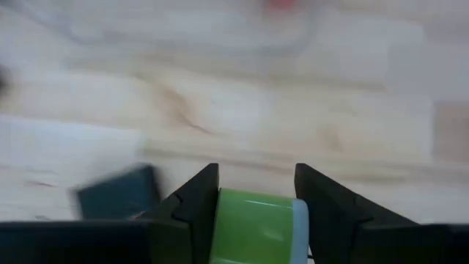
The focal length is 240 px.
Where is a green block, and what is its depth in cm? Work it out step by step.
Pixel: (261, 224)
Endpoints: (215, 226), (307, 228)
Size in pixels = sqrt((307 - 215)^2 + (228 - 226)^2) = 92 px
Physical size: about 3.0 cm
Depth = focal length * physical size / size in pixels = 240 * 3.0 / 92 = 7.8 cm
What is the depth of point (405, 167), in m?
0.16
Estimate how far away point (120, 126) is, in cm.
19.9
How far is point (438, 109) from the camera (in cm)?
16.6
